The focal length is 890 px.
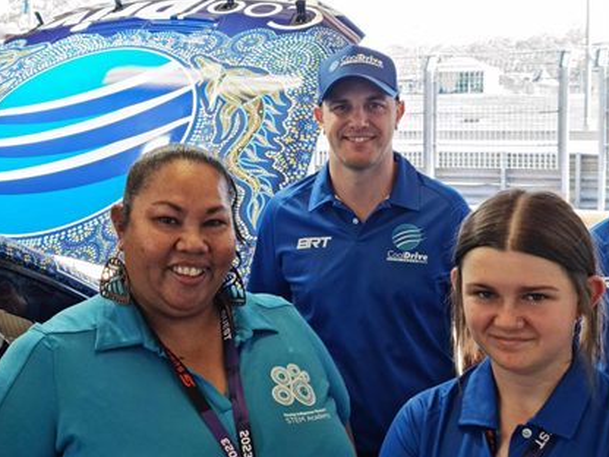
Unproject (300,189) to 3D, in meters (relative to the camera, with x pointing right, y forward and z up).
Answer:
(-0.01, 2.31, 0.10)

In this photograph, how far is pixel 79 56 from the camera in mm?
4011

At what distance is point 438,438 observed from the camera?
1.35 m

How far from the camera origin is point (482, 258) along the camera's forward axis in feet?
4.32

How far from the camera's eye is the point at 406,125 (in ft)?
27.4

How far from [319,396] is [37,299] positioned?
0.69 metres

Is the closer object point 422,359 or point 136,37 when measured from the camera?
point 422,359

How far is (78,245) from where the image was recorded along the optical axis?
3.23 metres

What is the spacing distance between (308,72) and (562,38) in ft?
37.7

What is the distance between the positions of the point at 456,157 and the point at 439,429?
7003 millimetres

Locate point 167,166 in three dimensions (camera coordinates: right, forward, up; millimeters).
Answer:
(-229, 1476, 104)

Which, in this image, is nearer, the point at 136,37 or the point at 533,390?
the point at 533,390

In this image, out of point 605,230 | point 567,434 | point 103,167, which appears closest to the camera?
point 567,434

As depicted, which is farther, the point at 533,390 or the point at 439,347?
the point at 439,347

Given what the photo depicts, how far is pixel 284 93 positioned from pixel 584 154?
5239mm

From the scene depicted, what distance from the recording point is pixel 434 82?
8053 mm

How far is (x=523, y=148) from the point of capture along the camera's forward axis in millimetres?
8109

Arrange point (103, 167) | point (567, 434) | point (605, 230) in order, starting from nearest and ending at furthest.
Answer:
point (567, 434), point (605, 230), point (103, 167)

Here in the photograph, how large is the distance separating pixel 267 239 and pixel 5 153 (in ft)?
6.06

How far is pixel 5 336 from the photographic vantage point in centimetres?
178

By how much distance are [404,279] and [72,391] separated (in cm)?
98

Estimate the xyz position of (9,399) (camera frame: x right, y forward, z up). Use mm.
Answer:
(-428, 1288, -247)

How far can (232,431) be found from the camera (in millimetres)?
1406
